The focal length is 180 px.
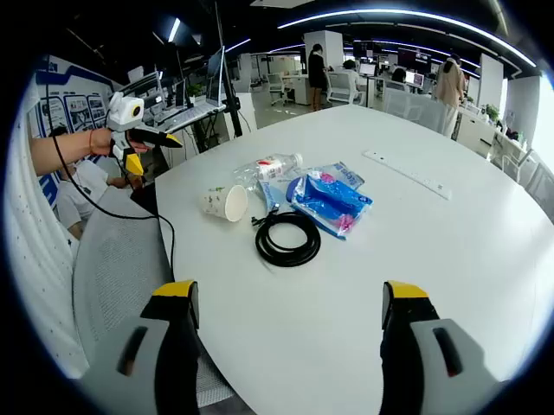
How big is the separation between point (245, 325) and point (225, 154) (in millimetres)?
540

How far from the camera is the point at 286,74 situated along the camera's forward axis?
422.9 cm

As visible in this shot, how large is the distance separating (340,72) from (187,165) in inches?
111.48

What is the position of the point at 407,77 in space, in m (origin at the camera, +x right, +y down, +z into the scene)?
(2.105, -2.169, 2.077)

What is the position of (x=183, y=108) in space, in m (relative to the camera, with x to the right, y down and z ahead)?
(-0.825, -0.756, 1.166)

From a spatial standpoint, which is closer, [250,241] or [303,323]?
[303,323]

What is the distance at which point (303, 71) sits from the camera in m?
4.367

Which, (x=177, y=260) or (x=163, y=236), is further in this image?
(x=163, y=236)

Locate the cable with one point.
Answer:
[287,239]

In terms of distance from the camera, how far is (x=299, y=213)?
0.343 meters

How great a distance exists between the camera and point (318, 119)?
0.787 meters

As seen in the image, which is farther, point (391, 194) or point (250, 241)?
point (391, 194)

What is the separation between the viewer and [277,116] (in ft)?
11.302

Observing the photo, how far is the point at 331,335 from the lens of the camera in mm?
184

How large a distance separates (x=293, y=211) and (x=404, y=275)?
232mm

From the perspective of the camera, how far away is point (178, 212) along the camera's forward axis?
1.292ft

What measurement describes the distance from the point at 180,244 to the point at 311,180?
0.295m

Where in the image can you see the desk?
(450, 259)

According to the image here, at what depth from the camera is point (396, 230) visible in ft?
0.961
